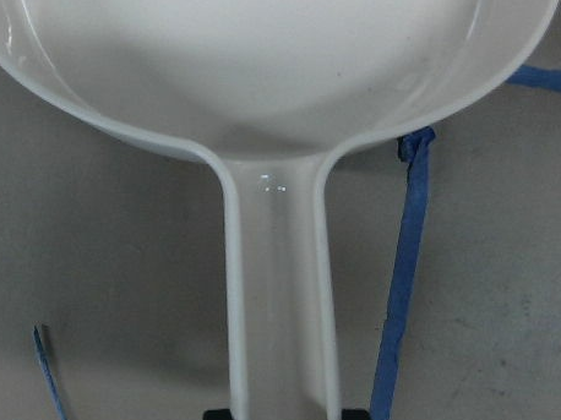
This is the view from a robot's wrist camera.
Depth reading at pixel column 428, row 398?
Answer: ~26.8 cm
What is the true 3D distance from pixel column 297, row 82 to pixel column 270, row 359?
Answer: ~11.6 cm
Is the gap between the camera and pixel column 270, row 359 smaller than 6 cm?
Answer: no
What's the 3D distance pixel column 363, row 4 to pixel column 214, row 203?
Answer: ~10.4 cm
